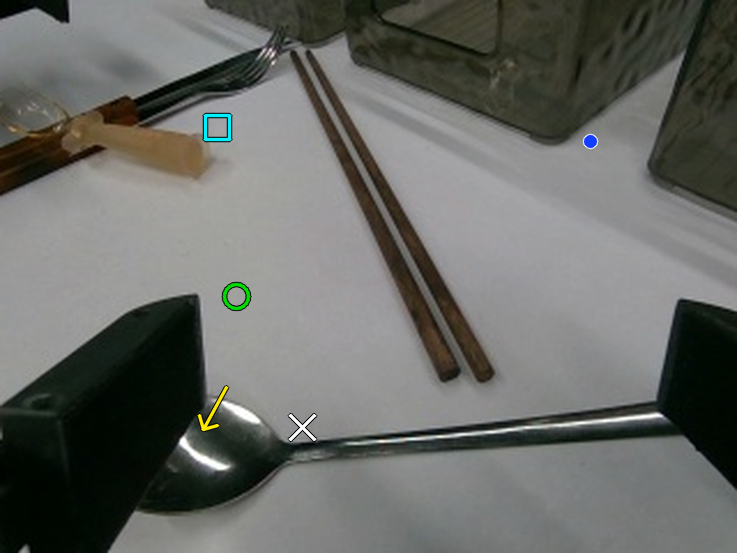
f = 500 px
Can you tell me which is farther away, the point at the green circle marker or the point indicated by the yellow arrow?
The point at the green circle marker

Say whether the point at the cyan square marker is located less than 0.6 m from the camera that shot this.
Yes

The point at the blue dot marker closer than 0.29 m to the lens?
Yes

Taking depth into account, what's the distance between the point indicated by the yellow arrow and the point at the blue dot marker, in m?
0.195 m

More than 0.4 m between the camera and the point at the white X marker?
No

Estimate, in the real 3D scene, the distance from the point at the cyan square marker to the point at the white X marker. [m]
0.189 m

